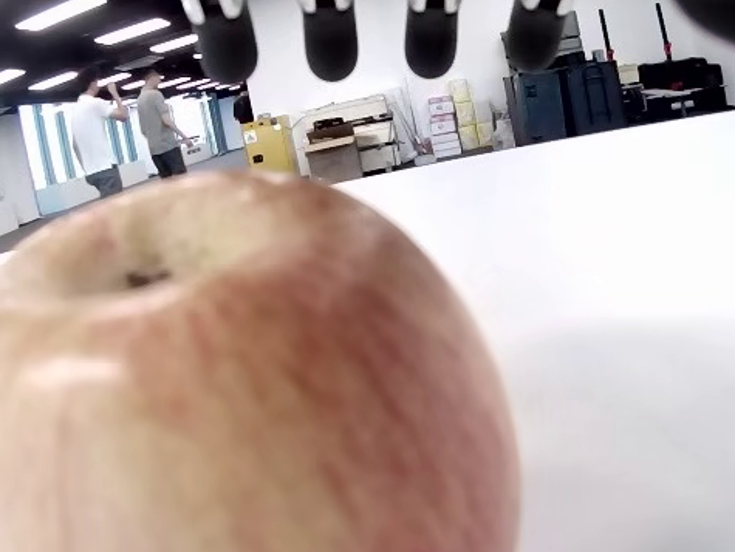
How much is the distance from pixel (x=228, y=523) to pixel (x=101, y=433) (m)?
0.009 m
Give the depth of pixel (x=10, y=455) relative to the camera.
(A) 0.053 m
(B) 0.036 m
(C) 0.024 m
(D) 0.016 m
(B) 0.036 m
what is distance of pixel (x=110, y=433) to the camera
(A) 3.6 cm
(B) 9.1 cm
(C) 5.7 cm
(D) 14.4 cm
(A) 3.6 cm
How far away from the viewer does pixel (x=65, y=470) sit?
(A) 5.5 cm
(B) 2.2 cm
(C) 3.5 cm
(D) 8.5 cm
(C) 3.5 cm
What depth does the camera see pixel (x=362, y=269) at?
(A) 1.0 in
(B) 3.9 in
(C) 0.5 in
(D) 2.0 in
(D) 2.0 in
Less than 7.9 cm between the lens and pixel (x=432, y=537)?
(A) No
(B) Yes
(B) Yes
